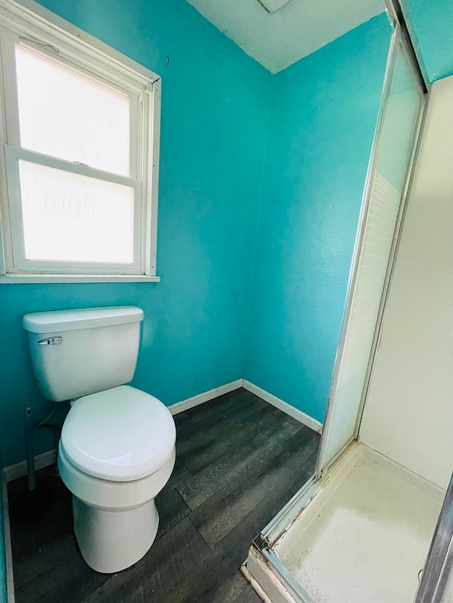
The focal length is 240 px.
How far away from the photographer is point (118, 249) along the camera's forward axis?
1286mm

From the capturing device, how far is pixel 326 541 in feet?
3.17

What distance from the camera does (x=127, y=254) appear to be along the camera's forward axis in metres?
1.31

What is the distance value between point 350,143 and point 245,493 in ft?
6.27

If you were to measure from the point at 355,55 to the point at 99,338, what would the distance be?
6.40 ft

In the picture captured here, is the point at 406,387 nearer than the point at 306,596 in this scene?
No

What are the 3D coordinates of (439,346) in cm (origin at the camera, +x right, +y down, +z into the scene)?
(106, 23, 120)

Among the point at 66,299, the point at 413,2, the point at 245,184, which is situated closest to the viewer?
the point at 413,2

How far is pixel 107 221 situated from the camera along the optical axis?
1.23 metres

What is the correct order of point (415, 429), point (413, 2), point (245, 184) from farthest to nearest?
point (245, 184), point (415, 429), point (413, 2)

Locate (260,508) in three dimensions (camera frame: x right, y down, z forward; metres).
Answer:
(0.15, 0.94, 1.09)

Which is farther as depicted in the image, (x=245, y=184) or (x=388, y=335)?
(x=245, y=184)

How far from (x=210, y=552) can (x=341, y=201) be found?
5.80 feet

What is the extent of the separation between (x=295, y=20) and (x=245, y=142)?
58cm

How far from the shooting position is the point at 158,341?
1460mm

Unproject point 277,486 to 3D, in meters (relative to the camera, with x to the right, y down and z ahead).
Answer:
(0.25, 0.93, 1.21)

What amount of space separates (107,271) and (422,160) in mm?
1659

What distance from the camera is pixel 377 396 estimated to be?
1427 millimetres

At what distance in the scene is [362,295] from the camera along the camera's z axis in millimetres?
1110

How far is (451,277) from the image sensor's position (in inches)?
45.4

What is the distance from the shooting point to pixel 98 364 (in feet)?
3.57

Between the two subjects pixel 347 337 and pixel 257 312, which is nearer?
pixel 347 337

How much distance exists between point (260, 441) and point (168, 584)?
2.58 feet
